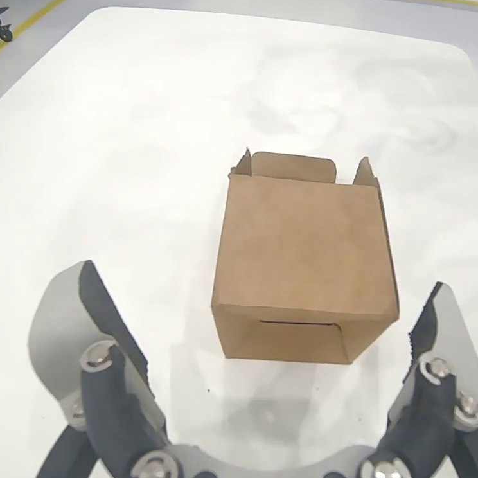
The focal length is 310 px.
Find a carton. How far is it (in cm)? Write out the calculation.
Pixel: (304, 266)
Opposite edges: (218, 253), (392, 263)
Size in pixels = √((392 - 218)² + (263 - 253)²) = 174 px
True size ≈ 7.9 cm
Distance from the camera = focal length · true size / size in pixels = 310 · 7.9 / 174 = 14.1 cm
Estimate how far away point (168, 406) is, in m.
0.17
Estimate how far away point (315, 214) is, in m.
0.15
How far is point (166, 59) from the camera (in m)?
0.39
